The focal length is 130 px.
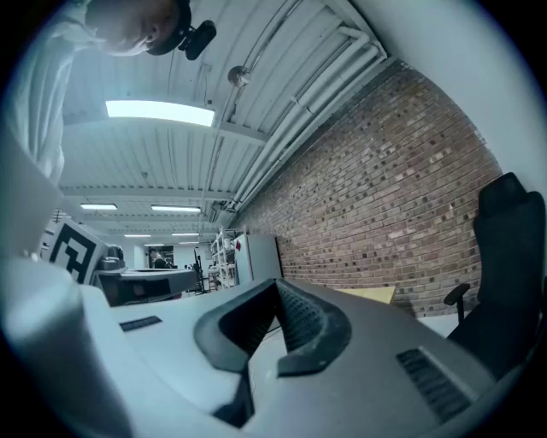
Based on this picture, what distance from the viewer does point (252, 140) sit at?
169.1 centimetres

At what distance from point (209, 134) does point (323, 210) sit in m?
1.922

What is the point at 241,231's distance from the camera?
138.70 inches

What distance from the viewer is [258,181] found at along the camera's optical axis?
241.5cm

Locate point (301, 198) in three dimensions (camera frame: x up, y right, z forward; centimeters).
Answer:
(20.5, 35.4, 172.9)

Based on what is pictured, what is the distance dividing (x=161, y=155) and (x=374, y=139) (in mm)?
2964

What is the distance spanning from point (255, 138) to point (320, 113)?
93.0 cm

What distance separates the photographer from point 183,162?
6.479 ft

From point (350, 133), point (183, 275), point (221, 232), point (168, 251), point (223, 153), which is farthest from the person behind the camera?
point (168, 251)

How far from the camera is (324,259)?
1389 millimetres

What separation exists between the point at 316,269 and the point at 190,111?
2.248 meters

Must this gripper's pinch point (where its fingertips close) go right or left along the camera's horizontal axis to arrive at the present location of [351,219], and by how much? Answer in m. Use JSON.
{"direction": "right", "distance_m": 0.751}

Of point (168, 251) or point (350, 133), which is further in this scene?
point (168, 251)

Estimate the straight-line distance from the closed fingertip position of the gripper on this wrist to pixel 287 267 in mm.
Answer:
2008

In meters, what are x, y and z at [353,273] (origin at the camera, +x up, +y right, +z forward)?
(-0.589, 0.770, 1.087)

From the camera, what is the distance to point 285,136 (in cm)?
153.3

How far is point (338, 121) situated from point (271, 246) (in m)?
1.988

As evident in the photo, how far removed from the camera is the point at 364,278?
0.989 m

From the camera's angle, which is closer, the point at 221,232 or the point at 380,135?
the point at 380,135

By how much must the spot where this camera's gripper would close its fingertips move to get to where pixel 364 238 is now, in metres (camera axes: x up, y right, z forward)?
(-0.172, 0.824, 0.922)

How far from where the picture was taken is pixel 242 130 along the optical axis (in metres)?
1.584

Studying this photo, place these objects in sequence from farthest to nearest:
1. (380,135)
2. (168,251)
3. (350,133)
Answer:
1. (168,251)
2. (350,133)
3. (380,135)

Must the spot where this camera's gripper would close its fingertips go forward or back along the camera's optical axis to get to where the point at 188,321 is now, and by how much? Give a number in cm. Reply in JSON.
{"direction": "back", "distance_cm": 6.8}

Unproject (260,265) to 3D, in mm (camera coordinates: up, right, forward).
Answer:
(-777, -228, 1834)

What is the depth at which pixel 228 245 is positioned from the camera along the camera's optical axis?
277.7cm

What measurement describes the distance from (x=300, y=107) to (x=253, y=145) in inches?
43.38
